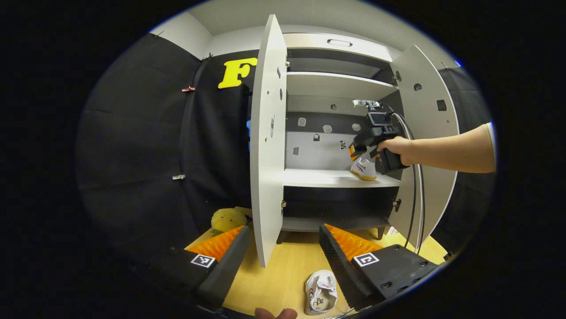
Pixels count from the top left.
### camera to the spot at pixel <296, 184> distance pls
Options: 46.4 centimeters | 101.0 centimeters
46.4 centimeters

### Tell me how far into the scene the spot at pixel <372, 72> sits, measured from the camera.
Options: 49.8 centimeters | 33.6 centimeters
49.8 centimeters

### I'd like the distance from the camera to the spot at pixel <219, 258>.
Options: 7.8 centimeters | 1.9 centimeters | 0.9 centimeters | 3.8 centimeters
7.8 centimeters

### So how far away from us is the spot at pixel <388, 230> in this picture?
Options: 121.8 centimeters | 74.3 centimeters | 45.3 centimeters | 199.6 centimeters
45.3 centimeters

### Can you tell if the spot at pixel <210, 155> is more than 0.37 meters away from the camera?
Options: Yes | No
Yes

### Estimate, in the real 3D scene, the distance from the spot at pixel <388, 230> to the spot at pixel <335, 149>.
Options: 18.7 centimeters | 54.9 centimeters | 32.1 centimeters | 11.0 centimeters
54.9 centimeters

